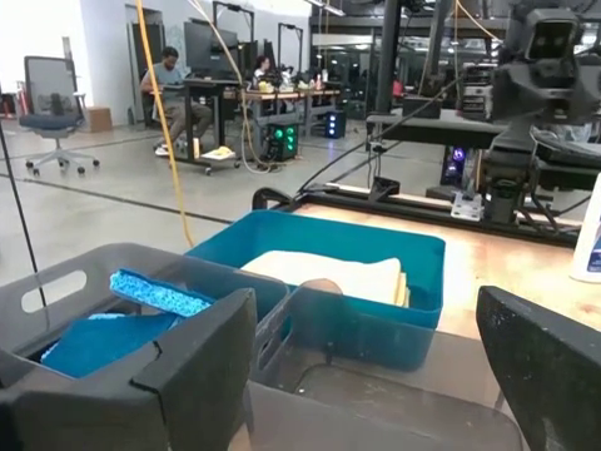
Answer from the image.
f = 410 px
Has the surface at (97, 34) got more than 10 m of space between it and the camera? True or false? false
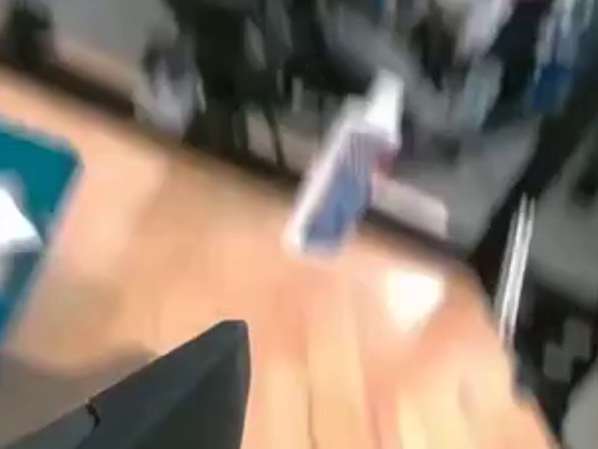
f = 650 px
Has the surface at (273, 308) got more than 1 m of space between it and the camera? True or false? false
